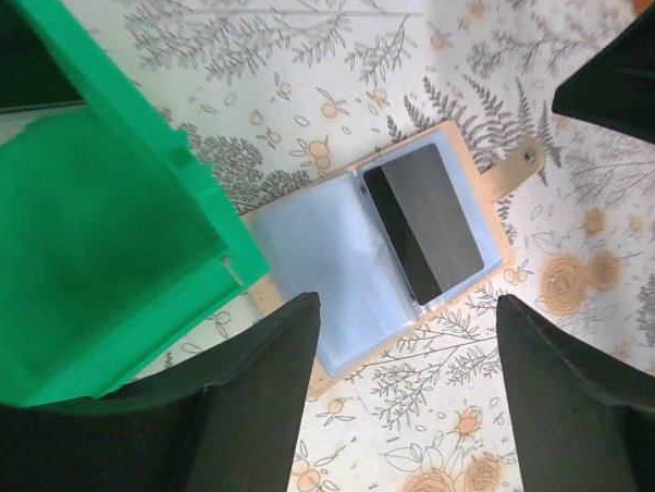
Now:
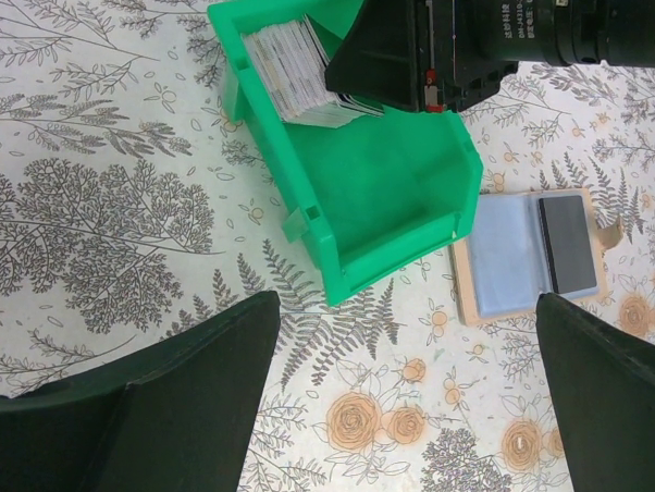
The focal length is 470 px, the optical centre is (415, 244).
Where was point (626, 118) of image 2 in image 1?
[514, 0]
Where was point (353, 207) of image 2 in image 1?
[64, 268]
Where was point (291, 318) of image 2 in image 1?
out of view
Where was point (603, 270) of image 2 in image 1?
[507, 237]
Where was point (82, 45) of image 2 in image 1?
out of view
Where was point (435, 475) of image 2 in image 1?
out of view
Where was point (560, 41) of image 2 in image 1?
moved
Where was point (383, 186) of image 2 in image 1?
[112, 219]
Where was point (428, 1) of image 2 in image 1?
moved
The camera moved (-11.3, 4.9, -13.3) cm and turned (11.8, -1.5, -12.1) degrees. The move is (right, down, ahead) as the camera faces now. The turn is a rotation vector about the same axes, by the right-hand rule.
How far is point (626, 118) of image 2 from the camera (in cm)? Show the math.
Same point in image 1: (514, 0)
Lens distortion: small
Without the rotation = (514, 0) rotated by (-11.8, 1.5, 12.1) degrees = (555, 135)
Shift in x = 555 - 626 = -71 px
Pixels from centre = 555 - 415 = 140 px
Depth = (focal length * move right - pixels from centre * move ahead) / shift = (470 * (-11.3) - 140 * (-13.3)) / (-71) = (-5311 - (-1862)) / (-71) = -3449 / (-71) = 48.6 cm
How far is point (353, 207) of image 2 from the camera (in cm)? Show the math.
Same point in image 1: (64, 268)
Lens distortion: small
Without the rotation = (64, 268) rotated by (-11.8, 1.5, 12.1) degrees = (70, 291)
Shift in x = 70 - 353 = -283 px
Pixels from centre = 70 - 415 = -345 px
Depth = (focal length * move right - pixels from centre * move ahead) / shift = (470 * (-11.3) - (-345) * (-13.3)) / (-283) = (-5311 - 4588.5) / (-283) = -9899.5 / (-283) = 35.0 cm
